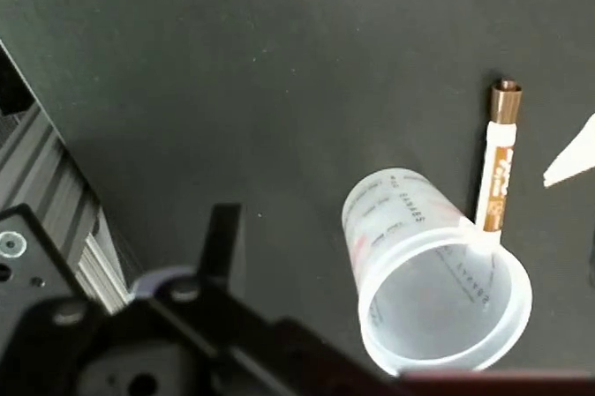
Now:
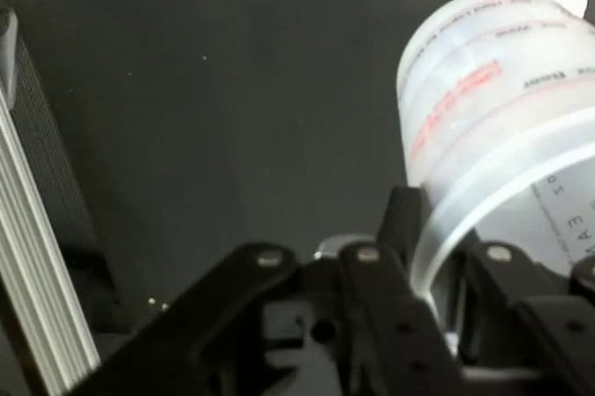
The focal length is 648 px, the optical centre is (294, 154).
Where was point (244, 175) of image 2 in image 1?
[297, 283]
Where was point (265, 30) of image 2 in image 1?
[299, 186]
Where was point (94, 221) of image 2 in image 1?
hidden
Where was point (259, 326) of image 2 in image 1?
on the gripper
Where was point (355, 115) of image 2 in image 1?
hidden
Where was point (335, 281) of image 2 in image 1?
on the gripper
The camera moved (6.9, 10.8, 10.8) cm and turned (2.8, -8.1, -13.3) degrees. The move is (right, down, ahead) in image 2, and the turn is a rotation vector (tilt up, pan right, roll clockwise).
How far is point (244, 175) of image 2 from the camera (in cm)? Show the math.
In image 1: (297, 283)
Lens distortion: small
Corrected for the turn = (297, 283) rotated by (-2.8, 8.1, 13.3) degrees = (355, 325)
Shift in y = 325 - 175 = 150 px
Pixels from centre = 325 - 154 = 171 px
Depth = (focal length · move down - pixels from centre · move ahead) / shift = (648 · 10.8 - 171 · 10.8) / 150 = (6998.4 - 1846.8) / 150 = 5151.6 / 150 = 34.3 cm
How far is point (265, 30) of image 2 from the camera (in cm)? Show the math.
In image 1: (299, 186)
Lens distortion: small
Corrected for the turn = (299, 186) rotated by (-2.8, 8.1, 13.3) degrees = (379, 229)
Shift in y = 229 - 30 = 199 px
Pixels from centre = 229 - 154 = 75 px
Depth = (focal length · move down - pixels from centre · move ahead) / shift = (648 · 10.8 - 75 · 10.8) / 199 = (6998.4 - 810) / 199 = 6188.4 / 199 = 31.1 cm
